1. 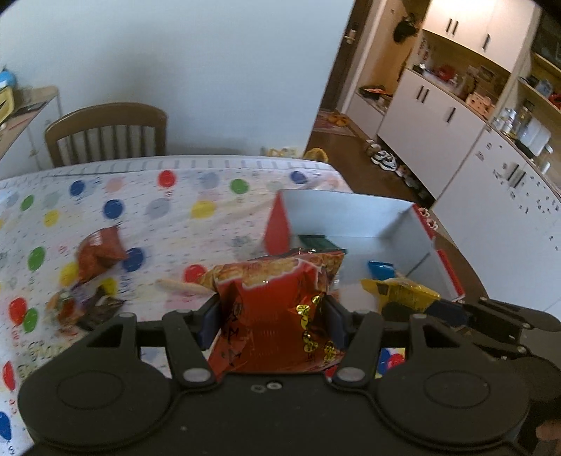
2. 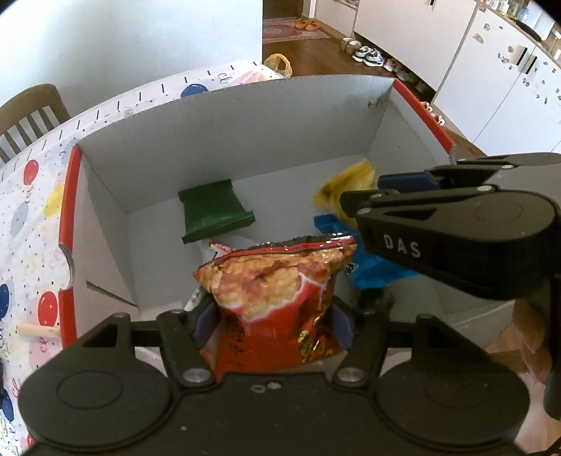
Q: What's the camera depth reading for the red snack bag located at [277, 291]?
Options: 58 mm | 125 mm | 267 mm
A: 125 mm
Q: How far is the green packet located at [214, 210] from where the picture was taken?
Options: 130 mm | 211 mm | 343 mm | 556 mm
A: 211 mm
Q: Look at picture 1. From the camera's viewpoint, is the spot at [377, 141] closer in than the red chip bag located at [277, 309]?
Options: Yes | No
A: No
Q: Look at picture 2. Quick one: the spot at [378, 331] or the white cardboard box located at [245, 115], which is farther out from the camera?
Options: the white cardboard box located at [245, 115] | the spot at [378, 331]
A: the white cardboard box located at [245, 115]
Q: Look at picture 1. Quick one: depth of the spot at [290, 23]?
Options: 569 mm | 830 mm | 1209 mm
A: 830 mm
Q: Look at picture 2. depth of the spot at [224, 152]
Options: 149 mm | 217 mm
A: 217 mm
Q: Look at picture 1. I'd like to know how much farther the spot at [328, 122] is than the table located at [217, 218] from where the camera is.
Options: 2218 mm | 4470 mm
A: 2218 mm
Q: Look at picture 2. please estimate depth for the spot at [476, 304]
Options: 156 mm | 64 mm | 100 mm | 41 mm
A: 156 mm
